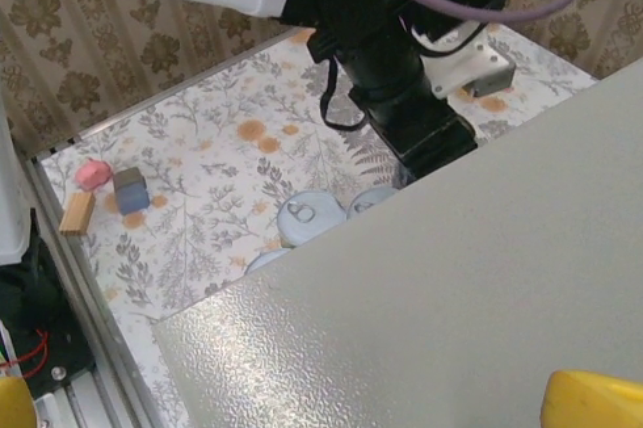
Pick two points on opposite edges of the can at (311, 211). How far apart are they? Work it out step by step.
Real size ≈ 7.0 cm
Edges: (279, 228), (336, 200)
Apparent size = √((336 − 279)² + (228 − 200)²) = 64 px
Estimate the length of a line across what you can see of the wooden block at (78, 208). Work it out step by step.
Real size ≈ 6.1 cm
Edges: (70, 236), (84, 192)
Apparent size = √((84 − 70)² + (236 − 192)²) = 46 px
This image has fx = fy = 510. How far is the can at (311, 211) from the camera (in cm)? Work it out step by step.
Depth = focal length × real size / apparent size = 510 × 7.0 / 64 = 55.8 cm
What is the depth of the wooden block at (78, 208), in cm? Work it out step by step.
Depth = focal length × real size / apparent size = 510 × 6.1 / 46 = 67.6 cm
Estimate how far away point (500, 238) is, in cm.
17.9
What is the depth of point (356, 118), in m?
0.709
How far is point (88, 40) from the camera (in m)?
0.744
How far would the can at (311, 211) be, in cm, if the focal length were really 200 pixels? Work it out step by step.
Depth = focal length × real size / apparent size = 200 × 7.0 / 64 = 21.9 cm
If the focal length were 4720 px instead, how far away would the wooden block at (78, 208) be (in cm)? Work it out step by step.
Depth = focal length × real size / apparent size = 4720 × 6.1 / 46 = 625.9 cm
